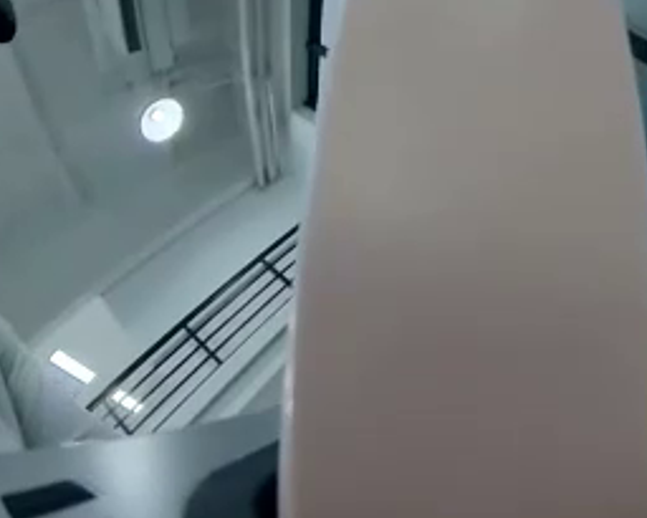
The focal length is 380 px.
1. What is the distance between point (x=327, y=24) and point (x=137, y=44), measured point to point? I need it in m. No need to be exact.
2.2 metres
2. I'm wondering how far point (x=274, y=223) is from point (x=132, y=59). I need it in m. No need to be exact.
2.8 metres
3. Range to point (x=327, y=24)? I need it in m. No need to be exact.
4.3 metres
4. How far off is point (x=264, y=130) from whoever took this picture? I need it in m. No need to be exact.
5.5 metres
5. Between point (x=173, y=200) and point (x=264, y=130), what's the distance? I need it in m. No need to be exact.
1.7 metres
